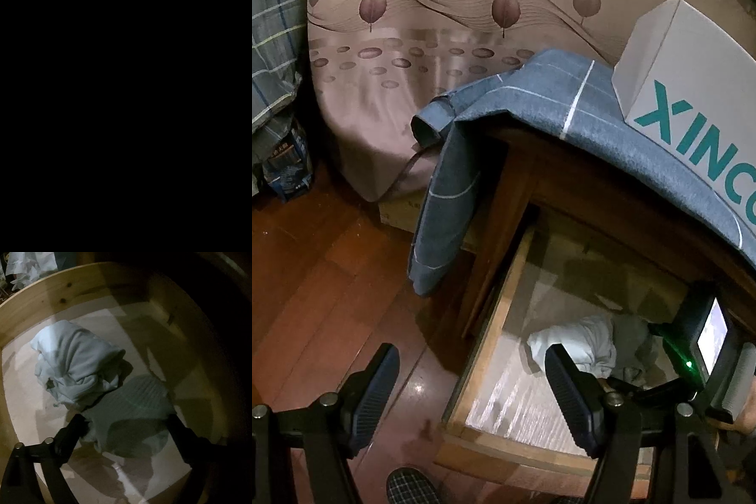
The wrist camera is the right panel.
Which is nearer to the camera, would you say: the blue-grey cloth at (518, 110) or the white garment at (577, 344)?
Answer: The blue-grey cloth is nearer the lens.
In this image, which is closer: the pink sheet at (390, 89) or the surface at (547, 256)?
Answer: Going with the surface at (547, 256).
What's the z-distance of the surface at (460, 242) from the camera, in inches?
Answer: 10.8 in, roughly.
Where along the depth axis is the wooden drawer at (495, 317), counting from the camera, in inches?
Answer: Estimated at 8.6 in.
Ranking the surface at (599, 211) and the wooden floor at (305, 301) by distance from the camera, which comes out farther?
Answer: The more distant is the wooden floor at (305, 301).
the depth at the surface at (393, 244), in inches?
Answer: The depth is 24.0 in.
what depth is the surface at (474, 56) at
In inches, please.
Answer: 15.3 in or so.
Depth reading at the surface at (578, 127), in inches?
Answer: It's roughly 4.4 in from the lens.
